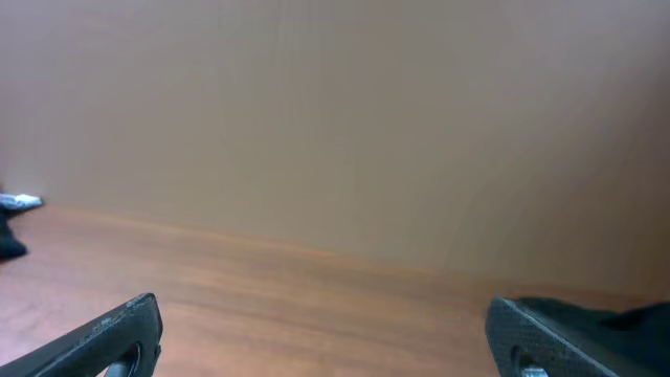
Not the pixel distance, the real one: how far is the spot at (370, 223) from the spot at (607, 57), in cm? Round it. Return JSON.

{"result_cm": 44}

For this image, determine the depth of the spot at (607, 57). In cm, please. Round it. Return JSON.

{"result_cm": 49}

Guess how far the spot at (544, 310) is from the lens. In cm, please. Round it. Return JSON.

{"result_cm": 44}

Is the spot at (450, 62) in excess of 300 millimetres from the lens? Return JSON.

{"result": true}

